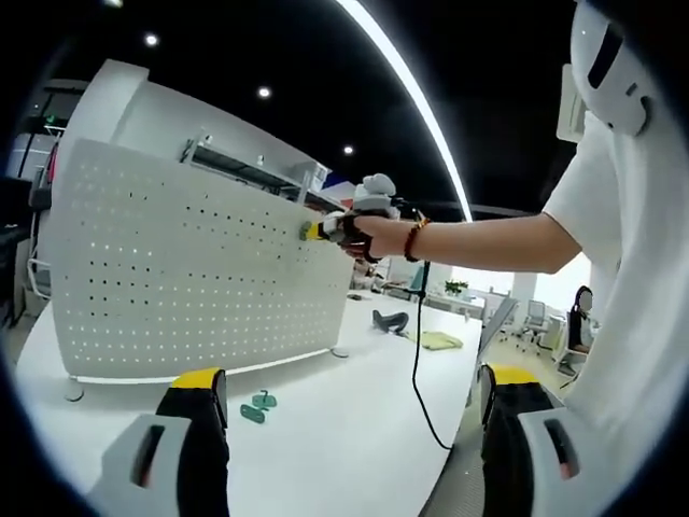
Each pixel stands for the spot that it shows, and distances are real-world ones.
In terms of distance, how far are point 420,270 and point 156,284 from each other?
2.163 metres

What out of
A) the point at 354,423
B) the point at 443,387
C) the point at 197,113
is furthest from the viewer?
the point at 197,113

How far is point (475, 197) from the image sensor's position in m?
4.312

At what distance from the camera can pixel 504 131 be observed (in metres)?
2.071

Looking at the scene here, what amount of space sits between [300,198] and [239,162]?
0.933 m

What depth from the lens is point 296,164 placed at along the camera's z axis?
314.2cm

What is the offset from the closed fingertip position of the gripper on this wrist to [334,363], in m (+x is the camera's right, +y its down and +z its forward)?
(-0.040, 0.218, 0.448)

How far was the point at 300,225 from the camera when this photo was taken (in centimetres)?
48.3

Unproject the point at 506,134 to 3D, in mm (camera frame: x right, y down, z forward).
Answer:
(2045, -1693, 2091)

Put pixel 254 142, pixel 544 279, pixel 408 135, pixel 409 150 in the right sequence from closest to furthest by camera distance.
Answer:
pixel 254 142 → pixel 408 135 → pixel 409 150 → pixel 544 279

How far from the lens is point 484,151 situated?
8.754ft

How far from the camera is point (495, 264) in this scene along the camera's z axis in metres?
0.254

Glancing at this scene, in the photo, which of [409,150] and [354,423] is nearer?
[354,423]

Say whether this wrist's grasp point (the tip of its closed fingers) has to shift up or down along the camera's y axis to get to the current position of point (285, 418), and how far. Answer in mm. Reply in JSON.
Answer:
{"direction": "down", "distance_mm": 209}

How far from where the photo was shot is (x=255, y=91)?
211.9 centimetres

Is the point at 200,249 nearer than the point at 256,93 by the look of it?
Yes

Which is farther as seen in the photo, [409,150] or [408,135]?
[409,150]

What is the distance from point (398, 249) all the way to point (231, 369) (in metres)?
0.404

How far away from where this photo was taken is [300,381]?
0.444 m

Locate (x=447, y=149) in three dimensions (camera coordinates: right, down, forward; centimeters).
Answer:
(118.9, -139.9, 235.4)

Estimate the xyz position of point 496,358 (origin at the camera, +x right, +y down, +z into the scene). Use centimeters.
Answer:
(232.6, 149.6, 283.9)

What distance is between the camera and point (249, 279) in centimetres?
40.2

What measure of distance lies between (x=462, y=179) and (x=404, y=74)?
2.544 m

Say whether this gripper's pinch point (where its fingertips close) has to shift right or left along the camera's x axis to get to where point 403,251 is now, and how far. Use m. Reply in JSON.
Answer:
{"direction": "right", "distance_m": 0.081}

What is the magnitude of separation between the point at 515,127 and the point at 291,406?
3313 millimetres

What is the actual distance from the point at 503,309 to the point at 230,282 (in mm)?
1234

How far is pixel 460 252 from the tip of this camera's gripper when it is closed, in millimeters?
223
